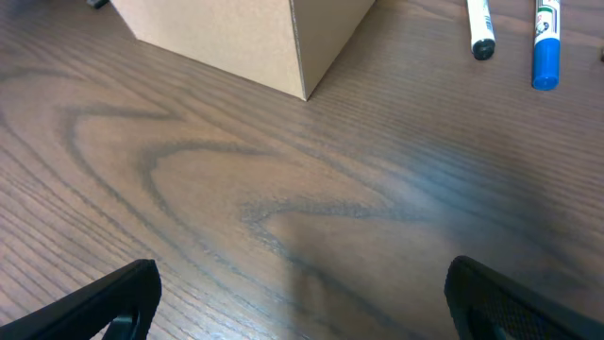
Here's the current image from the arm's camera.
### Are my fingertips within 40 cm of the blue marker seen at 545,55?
Yes

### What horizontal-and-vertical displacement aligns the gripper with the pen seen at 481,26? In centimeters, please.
right by 14.0 / up by 7.3

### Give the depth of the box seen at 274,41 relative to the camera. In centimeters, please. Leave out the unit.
19.7

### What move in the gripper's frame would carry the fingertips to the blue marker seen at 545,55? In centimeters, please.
right by 17.7 / up by 5.5 / forward by 16.2

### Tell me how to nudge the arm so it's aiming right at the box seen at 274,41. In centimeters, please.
left by 1.7 / up by 6.4

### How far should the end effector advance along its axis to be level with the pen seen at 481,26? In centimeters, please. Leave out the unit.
18.8

